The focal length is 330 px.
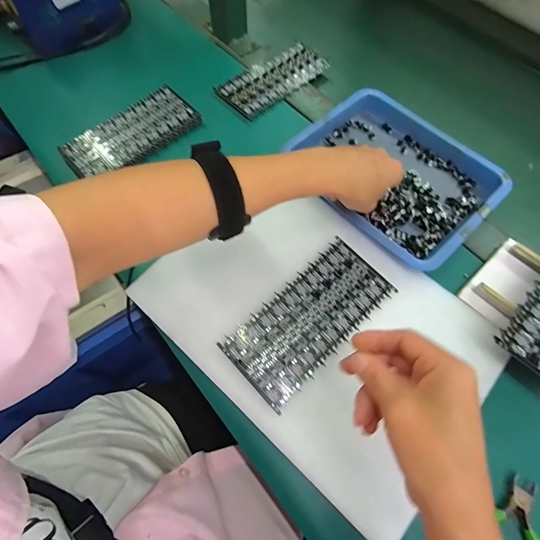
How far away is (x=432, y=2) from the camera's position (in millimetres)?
624

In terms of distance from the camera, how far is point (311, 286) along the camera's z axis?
0.330m

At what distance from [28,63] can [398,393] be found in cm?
65.7

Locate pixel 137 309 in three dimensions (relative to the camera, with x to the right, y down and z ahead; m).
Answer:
(-0.220, 0.065, 0.555)

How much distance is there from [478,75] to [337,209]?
40.5cm

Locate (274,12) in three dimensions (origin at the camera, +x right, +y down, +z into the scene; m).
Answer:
(0.007, -0.436, 0.563)

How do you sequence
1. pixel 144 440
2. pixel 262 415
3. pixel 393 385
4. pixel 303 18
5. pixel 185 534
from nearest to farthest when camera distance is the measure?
pixel 393 385 < pixel 262 415 < pixel 185 534 < pixel 144 440 < pixel 303 18

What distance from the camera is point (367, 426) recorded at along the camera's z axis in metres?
0.210

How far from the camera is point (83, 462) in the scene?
13.24 inches

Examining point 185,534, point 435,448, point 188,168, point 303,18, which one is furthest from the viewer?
point 303,18

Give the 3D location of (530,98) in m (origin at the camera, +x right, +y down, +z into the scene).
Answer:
(0.394, -0.260, 0.504)

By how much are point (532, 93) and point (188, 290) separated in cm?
58.8

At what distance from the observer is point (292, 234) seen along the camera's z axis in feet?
1.151

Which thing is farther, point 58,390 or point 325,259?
point 58,390

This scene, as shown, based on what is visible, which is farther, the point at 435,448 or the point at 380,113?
the point at 380,113

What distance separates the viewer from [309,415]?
0.948ft

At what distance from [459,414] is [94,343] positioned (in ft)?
1.707

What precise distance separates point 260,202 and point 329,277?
12.3 centimetres

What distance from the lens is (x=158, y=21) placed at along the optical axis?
552mm

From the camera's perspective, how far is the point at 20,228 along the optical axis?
17.6 cm

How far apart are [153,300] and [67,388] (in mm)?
343

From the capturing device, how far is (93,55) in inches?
21.18
